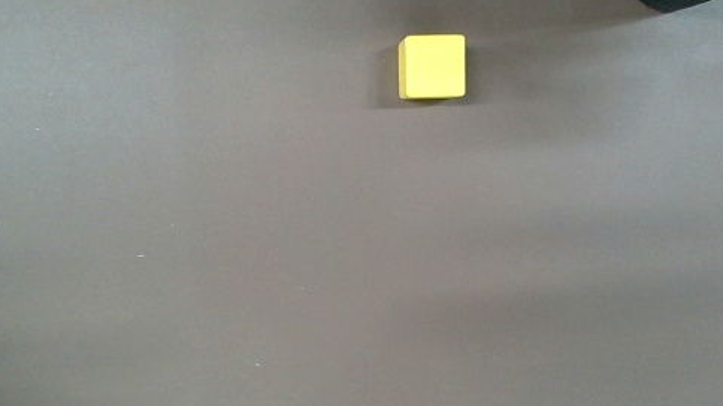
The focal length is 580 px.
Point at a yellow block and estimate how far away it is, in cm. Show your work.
Position in the image: (430, 58)
Endpoints: (399, 67), (465, 67)
Apparent size = 465 - 399 = 66 px
Real size ≈ 5.4 cm
Depth = focal length × real size / apparent size = 580 × 5.4 / 66 = 47.5 cm
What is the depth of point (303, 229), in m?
0.544
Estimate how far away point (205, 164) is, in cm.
52.9
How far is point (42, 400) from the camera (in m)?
0.562
